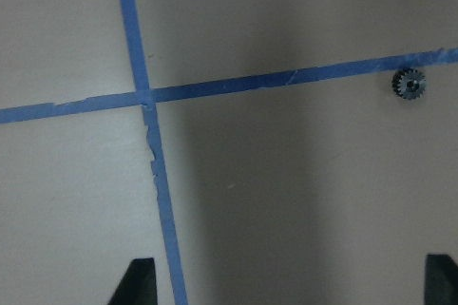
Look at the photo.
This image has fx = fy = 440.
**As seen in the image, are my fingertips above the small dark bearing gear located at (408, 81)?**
no

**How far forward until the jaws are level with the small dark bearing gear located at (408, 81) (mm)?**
156 mm

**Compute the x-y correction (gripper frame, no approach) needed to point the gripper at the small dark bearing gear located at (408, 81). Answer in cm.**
9.4 cm to the right, then 5.8 cm up

